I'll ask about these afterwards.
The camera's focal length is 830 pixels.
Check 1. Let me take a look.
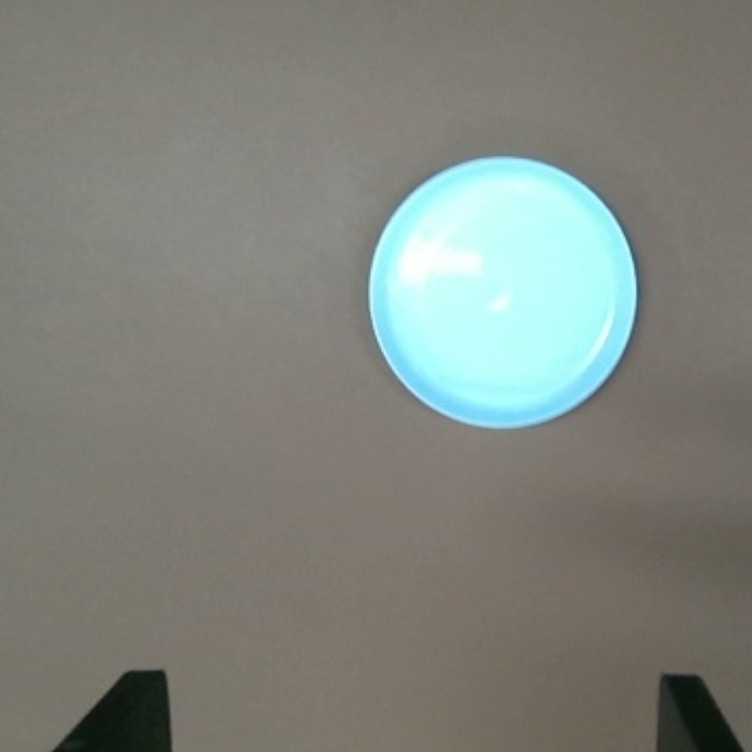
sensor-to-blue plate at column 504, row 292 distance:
0.591 m
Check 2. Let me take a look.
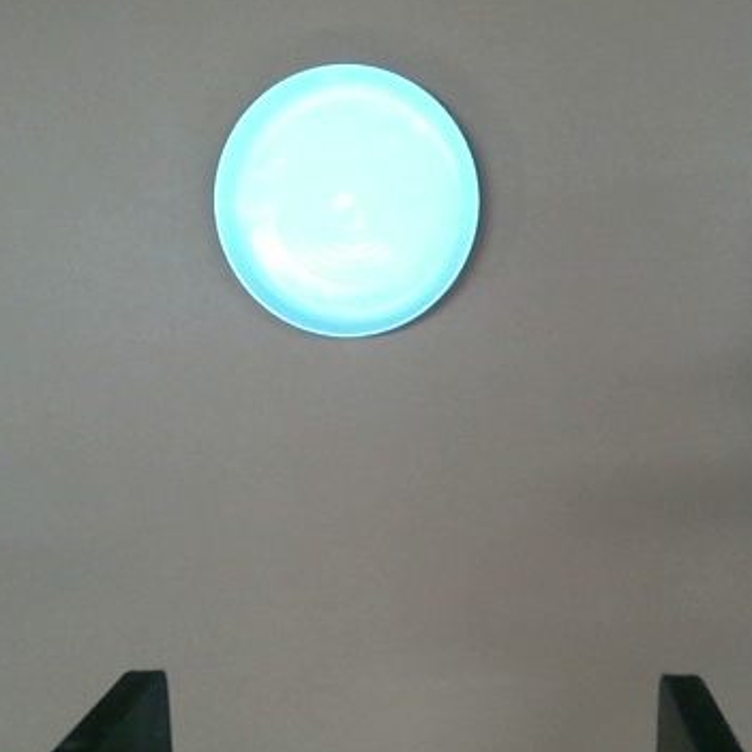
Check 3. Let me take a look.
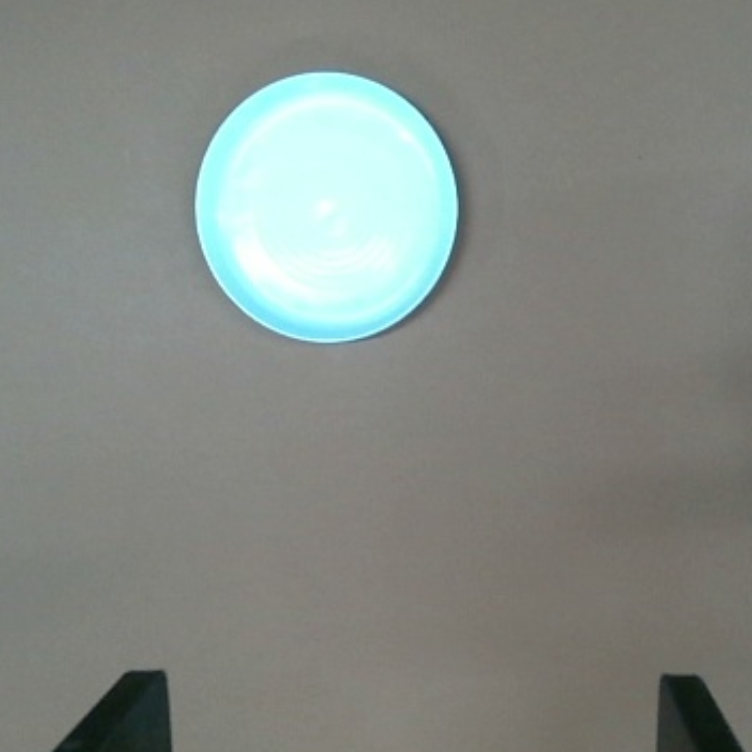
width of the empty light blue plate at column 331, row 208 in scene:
0.186 m
